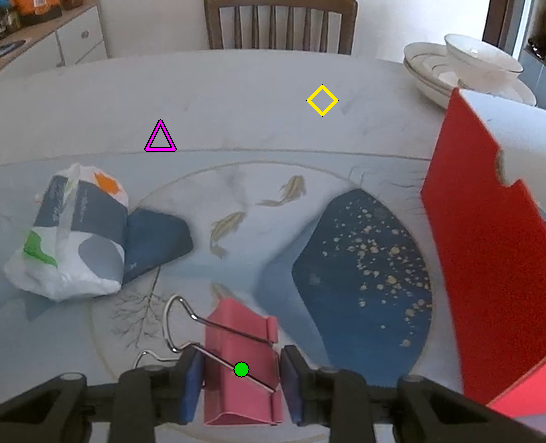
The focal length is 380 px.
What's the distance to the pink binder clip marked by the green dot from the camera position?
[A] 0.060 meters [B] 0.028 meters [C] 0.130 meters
[C] 0.130 meters
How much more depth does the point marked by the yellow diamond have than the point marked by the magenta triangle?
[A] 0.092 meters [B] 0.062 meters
[B] 0.062 meters
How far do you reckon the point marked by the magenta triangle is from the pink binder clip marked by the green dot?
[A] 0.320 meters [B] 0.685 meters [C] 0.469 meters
[A] 0.320 meters
